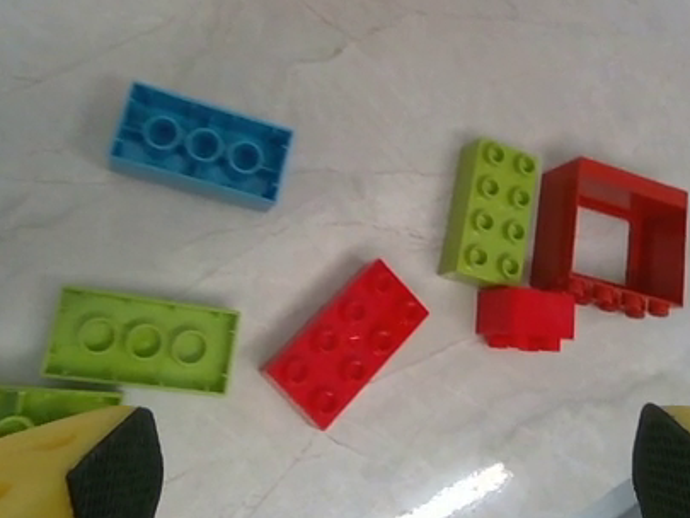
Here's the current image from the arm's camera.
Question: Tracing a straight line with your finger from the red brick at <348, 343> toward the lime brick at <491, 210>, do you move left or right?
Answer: right

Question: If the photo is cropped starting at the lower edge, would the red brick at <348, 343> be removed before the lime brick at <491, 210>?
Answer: yes

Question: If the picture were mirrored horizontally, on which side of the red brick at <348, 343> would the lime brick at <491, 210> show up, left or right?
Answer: left

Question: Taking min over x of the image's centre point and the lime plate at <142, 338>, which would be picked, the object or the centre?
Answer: the object

